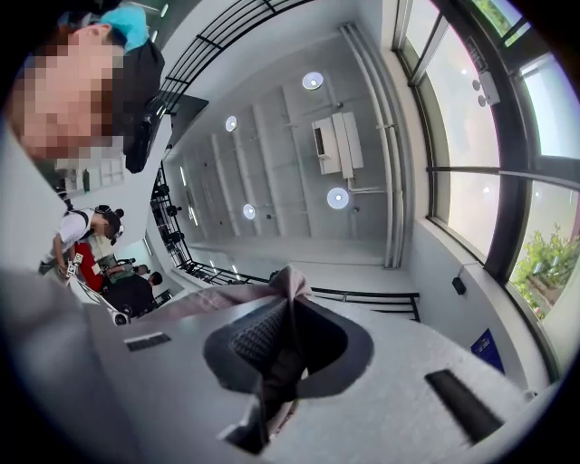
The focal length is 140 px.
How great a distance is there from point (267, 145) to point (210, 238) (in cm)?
646.1

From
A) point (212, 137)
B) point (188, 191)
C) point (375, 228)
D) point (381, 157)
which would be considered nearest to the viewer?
point (381, 157)

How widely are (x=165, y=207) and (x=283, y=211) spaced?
5.014 metres

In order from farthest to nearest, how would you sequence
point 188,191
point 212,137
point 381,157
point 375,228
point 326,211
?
1. point 188,191
2. point 212,137
3. point 326,211
4. point 375,228
5. point 381,157

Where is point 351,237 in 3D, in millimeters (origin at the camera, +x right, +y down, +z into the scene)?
(1933, 328, 4157)

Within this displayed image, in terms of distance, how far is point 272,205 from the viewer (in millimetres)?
5260

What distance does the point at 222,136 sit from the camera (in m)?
5.116

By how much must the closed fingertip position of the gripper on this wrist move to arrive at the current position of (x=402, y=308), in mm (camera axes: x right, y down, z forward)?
(1878, 1299, 1601)

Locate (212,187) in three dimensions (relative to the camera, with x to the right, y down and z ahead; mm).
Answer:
(-3982, -2068, 6300)

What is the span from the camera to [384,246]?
3468mm

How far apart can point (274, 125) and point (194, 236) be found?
8140 millimetres

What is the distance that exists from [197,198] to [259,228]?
4729 mm

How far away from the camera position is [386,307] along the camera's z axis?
1.856 metres

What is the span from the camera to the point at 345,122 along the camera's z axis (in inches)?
101.44

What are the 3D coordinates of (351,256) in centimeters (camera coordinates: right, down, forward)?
(167.7, 78.7, 357.5)

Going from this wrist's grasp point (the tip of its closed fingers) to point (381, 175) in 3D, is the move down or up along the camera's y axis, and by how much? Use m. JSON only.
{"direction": "up", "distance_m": 1.367}

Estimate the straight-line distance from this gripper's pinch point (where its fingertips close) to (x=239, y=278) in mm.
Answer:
4412

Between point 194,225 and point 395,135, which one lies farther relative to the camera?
point 194,225

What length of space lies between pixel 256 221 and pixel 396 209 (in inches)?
202.81

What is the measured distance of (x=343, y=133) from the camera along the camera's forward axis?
2698 millimetres

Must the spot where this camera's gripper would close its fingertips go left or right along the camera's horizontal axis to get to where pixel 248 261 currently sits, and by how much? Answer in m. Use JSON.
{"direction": "left", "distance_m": 1.638}

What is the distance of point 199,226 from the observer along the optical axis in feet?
25.903

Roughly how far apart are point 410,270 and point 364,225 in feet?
5.771

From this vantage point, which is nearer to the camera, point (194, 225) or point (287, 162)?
point (287, 162)

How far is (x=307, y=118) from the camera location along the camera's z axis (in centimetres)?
353.4

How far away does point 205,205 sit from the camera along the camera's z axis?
7.061 m

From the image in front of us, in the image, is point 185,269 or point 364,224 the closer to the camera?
point 364,224
